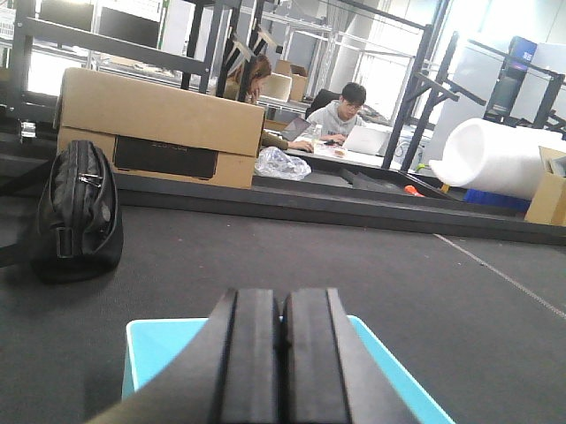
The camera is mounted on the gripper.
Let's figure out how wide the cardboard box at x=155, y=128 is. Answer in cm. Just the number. 21.6
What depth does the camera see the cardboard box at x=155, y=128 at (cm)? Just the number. 99.1
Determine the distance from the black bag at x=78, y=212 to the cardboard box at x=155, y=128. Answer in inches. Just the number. 14.5
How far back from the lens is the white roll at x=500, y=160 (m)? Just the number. 1.696
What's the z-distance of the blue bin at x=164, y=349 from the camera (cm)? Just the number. 49.6
